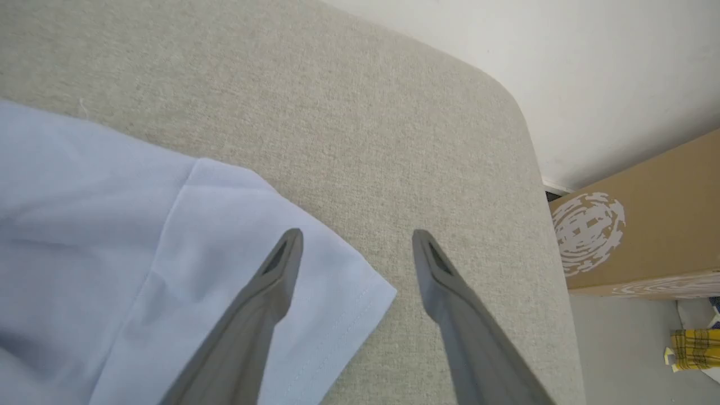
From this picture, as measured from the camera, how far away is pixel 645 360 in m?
0.72

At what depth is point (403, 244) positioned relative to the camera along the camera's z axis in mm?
190

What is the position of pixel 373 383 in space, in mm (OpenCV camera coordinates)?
(8, 100, 151)

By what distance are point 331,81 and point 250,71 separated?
0.204 ft

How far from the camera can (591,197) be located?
0.66 meters

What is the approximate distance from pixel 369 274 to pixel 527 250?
16.2 centimetres

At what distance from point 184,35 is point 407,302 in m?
0.24

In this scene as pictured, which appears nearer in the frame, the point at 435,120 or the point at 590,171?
the point at 435,120

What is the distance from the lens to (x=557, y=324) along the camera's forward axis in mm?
224

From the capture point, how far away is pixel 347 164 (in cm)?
19.8

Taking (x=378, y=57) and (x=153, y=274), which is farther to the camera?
(x=378, y=57)

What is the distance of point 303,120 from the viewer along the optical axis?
0.20 meters

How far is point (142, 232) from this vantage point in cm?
12.6

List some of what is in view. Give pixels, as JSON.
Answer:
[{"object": "sleeve", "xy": [236, 213]}]

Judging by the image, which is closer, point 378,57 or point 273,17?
point 273,17

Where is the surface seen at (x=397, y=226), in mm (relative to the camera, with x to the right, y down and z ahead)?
(27, 18, 193)

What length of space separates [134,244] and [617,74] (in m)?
0.68

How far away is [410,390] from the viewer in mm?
157
